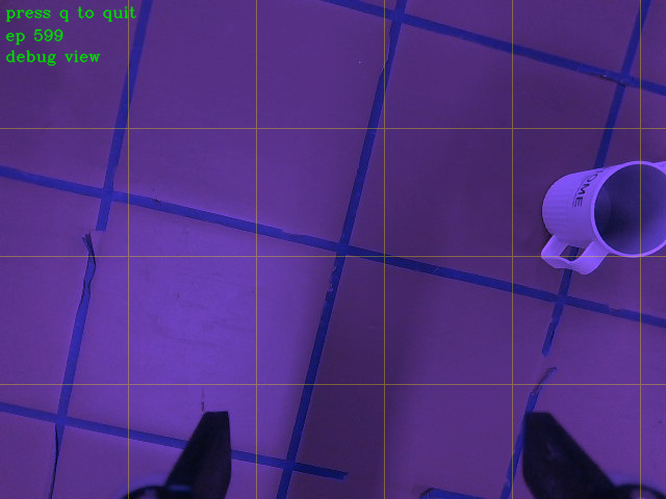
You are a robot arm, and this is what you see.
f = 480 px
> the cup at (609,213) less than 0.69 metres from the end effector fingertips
Yes
